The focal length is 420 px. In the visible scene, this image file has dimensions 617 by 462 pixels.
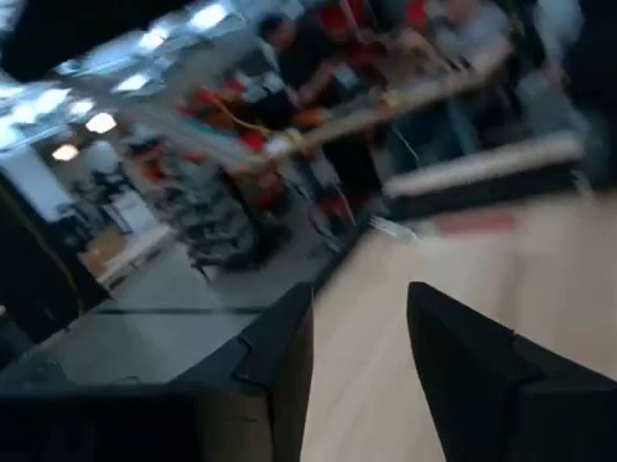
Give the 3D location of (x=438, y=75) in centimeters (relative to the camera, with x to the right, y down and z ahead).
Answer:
(60.6, -72.4, 190.4)

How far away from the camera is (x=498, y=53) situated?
1.793 meters

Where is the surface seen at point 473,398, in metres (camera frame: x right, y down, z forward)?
(0.029, 0.029, 0.070)

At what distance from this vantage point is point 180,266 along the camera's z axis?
4390 mm

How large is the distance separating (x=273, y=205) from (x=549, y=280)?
11.631 ft

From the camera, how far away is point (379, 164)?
3.437 m

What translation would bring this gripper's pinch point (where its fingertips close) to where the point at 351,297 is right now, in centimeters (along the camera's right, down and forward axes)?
(3.9, 6.2, 40.5)

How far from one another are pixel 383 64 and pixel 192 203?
71.76 inches

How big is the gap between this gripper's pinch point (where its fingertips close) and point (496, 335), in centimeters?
3.9

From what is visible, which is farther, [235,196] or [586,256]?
[235,196]

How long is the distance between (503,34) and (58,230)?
396.0 centimetres

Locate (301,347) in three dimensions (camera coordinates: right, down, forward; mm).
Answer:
(-1, 22, 78)

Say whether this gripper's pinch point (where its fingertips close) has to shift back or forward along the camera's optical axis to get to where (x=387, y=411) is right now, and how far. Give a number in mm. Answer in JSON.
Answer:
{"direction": "forward", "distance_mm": 225}

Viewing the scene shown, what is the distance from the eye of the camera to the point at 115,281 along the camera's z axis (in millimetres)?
4239

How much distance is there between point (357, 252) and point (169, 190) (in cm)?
309.0

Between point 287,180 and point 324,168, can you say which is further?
point 287,180

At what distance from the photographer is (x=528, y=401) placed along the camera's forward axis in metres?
0.055

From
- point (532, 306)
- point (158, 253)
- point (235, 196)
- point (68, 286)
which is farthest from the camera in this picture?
point (158, 253)

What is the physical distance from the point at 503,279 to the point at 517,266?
0.82 inches

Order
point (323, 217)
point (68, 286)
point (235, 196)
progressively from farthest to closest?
point (68, 286) > point (235, 196) > point (323, 217)

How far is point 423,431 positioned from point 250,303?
257.4 cm

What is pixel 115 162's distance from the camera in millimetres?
4346

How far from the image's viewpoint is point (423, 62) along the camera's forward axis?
2.181 m

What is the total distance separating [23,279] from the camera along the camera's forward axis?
12.140 ft

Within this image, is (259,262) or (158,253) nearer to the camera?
(259,262)

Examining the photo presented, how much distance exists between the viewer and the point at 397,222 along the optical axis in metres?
0.627

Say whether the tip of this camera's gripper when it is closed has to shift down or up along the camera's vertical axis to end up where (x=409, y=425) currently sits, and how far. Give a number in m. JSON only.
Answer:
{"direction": "down", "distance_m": 0.128}
